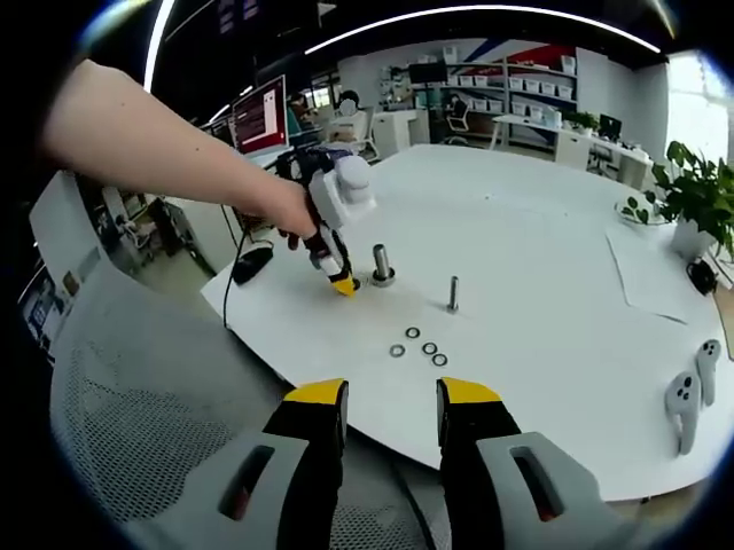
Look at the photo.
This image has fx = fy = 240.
Question: What's the z-distance of the stud near (x=380, y=264) from the camera? Answer in mm.
Answer: 364 millimeters.

Question: Looking at this photo, what's the depth of point (x=406, y=285)? Answer in mm.
Answer: 379 millimeters.

Question: From the camera, how far is point (x=221, y=374)? Answer in mm.
Answer: 309 millimeters.

Question: Would you say point (x=289, y=221) or point (x=442, y=276) is farther from the camera?
Answer: Point (x=442, y=276).

